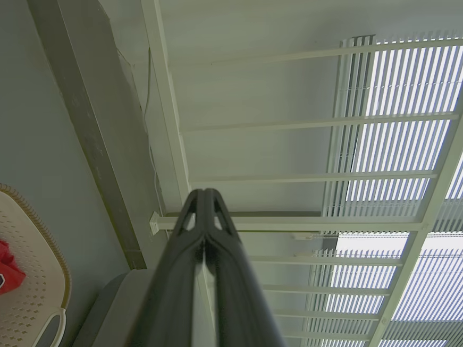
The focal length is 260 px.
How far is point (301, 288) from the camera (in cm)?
115.7
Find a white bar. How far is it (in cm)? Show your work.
Pixel: (377, 118)
Edges: (182, 131), (458, 114)
Apparent size = sqrt((458 - 182)^2 + (131 - 114)^2) = 277 px
True size ≈ 78.1 cm
Distance from the camera = focal length * true size / apparent size = 260 * 78.1 / 277 = 73.3 cm
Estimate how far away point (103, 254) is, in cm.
84.6
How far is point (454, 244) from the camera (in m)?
0.987
